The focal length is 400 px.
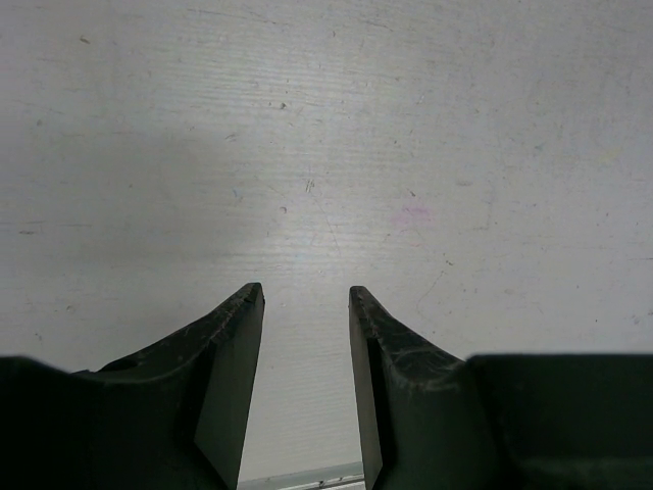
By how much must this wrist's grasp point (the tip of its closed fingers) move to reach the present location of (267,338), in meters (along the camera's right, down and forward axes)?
(-0.026, 0.038, 0.097)

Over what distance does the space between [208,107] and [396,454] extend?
184 mm

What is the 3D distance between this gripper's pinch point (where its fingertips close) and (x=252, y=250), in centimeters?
8.7

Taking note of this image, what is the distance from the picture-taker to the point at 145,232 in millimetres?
209

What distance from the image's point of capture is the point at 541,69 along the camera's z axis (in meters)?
0.249

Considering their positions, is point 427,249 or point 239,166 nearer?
point 239,166

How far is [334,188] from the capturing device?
23.2 cm

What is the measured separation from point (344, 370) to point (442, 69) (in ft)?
0.647

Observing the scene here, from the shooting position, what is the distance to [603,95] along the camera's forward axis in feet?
0.881

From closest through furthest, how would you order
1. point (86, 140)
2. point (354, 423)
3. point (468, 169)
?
1. point (86, 140)
2. point (468, 169)
3. point (354, 423)

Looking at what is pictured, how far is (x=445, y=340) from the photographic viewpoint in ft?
0.945

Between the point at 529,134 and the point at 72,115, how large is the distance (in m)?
0.264

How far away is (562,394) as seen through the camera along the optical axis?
33 mm

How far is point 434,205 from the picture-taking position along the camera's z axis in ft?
0.834

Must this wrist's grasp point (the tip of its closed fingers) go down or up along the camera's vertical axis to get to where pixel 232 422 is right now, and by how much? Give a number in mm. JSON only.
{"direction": "down", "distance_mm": 27}

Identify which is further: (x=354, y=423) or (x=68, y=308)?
(x=354, y=423)

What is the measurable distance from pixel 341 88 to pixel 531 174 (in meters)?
0.146

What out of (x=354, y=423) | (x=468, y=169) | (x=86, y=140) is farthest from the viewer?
(x=354, y=423)

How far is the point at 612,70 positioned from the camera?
265 mm

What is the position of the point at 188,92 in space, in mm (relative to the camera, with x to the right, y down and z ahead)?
(-64, -77, 196)

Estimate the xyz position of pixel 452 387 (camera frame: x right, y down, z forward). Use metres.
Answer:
(0.014, 0.014, 0.041)

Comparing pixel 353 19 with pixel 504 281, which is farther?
pixel 504 281

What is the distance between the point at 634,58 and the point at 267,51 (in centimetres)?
24.9

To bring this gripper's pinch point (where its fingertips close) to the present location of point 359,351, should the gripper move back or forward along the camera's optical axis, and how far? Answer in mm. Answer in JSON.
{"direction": "back", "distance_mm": 43}

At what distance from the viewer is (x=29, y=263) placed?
0.647 ft

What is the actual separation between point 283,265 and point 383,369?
165mm

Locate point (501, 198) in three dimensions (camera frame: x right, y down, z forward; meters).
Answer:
(0.123, -0.034, 0.268)
